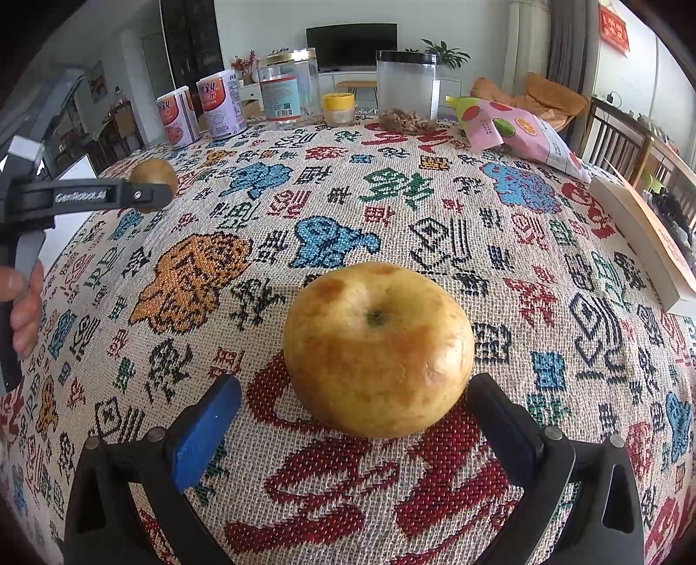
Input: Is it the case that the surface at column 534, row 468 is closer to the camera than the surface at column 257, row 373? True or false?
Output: True.
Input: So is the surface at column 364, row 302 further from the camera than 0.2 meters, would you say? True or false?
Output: False.
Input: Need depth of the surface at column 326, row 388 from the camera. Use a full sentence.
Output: The scene depth at the surface at column 326, row 388 is 0.072 meters.
